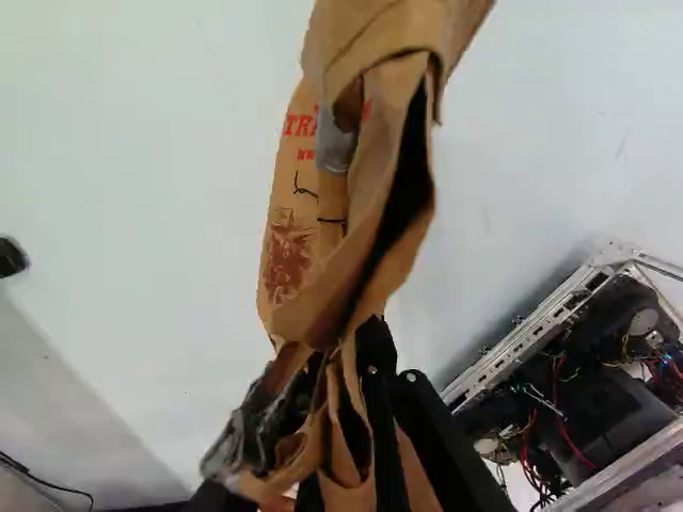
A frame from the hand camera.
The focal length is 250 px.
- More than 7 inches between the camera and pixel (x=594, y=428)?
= Yep
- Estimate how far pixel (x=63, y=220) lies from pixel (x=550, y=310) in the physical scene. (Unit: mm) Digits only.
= 896
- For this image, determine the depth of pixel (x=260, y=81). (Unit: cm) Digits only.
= 36.7
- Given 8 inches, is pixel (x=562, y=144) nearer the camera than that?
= Nope
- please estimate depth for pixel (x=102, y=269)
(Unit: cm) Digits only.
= 46.8
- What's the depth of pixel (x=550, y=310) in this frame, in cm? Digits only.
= 48.6
